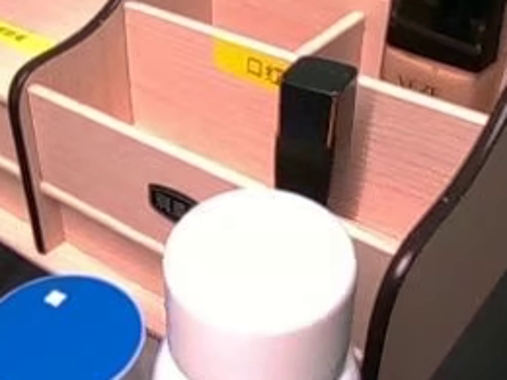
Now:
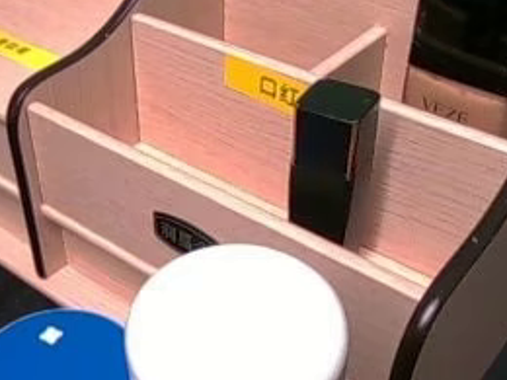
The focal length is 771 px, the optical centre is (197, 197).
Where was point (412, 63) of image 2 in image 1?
[388, 43]
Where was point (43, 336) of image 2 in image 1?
[49, 298]
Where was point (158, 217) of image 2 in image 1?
[154, 189]
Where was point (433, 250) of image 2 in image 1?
[407, 214]
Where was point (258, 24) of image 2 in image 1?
[244, 10]
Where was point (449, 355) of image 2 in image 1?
[423, 308]
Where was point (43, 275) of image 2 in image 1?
[43, 251]
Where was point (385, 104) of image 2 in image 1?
[363, 80]
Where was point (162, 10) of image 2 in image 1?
out of view
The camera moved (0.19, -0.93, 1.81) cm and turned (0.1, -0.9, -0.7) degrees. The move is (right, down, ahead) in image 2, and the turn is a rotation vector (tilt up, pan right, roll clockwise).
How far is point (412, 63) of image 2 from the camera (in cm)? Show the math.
Same point in image 1: (388, 43)
Lens distortion: small
Without the rotation = (388, 43) rotated by (-0.1, 0.9, 0.7) degrees = (403, 46)
Shift in y = 46 − 63 = -17 px
Pixels from centre = 46 − 197 = -151 px
Depth = (focal length × move down − pixels from centre × move ahead) ÷ shift = (771 × (-0.93) − (-151) × 1.81) ÷ (-17) = (-717.03 − (-273.31)) ÷ (-17) = -443.72 ÷ (-17) = 26.1 cm
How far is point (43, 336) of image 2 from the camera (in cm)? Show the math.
Same point in image 1: (49, 298)
Lens distortion: small
Without the rotation = (49, 298) rotated by (-0.1, 0.9, 0.7) degrees = (60, 297)
Shift in y = 297 − 336 = -39 px
Pixels from centre = 297 − 197 = 100 px
Depth = (focal length × move down − pixels from centre × move ahead) ÷ shift = (771 × (-0.93) − 100 × 1.81) ÷ (-39) = (-717.03 − 181) ÷ (-39) = -898.03 ÷ (-39) = 23.0 cm
